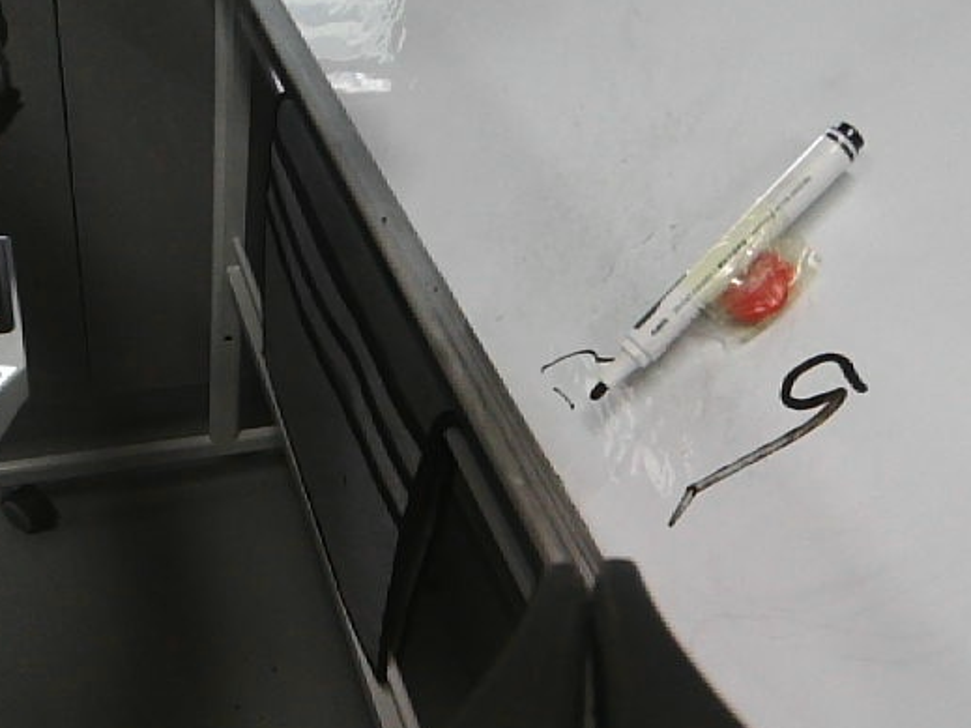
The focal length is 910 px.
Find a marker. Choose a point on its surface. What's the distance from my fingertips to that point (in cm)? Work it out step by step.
Where the fingertips would meet: at (598, 625), depth ≈ 11.7 cm
Marker: at (829, 158), depth ≈ 36.0 cm
Ahead = object depth - fingertip depth = 36.0 - 11.7 = 24.3 cm
Right of the fingertips ≈ 9.2 cm
Down from the fingertips ≈ -11.8 cm
Straight-line distance = √(ahead² + right² + down²) = √(24.3² + 9.2² + (-11.8)²) = 28.5 cm
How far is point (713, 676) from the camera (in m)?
0.305
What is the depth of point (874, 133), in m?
0.361
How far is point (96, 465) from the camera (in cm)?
140.9
